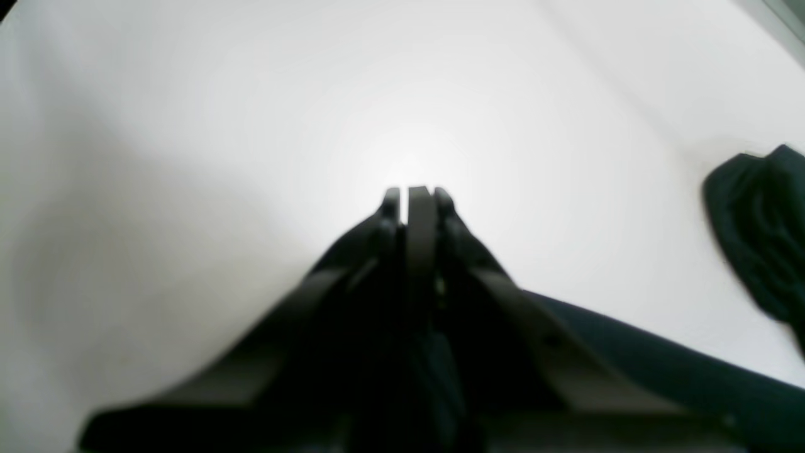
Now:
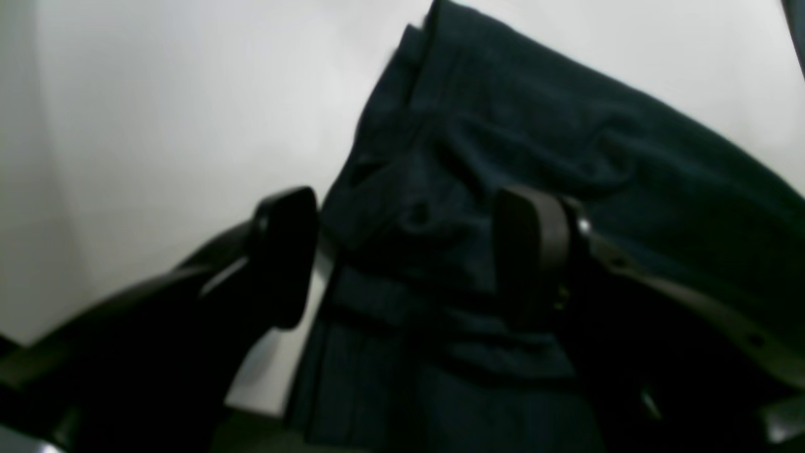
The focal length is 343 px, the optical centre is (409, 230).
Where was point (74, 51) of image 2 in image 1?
out of view
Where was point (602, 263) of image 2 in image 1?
on the gripper
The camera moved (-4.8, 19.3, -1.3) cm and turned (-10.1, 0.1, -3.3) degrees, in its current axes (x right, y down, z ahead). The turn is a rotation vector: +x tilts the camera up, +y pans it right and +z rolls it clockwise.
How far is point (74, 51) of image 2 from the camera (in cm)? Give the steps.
In image 1: out of view, so can't triangulate
Depth: about 13.2 cm
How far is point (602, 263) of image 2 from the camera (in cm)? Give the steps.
In image 1: it moves with the camera, so can't triangulate
Depth: about 7.3 cm
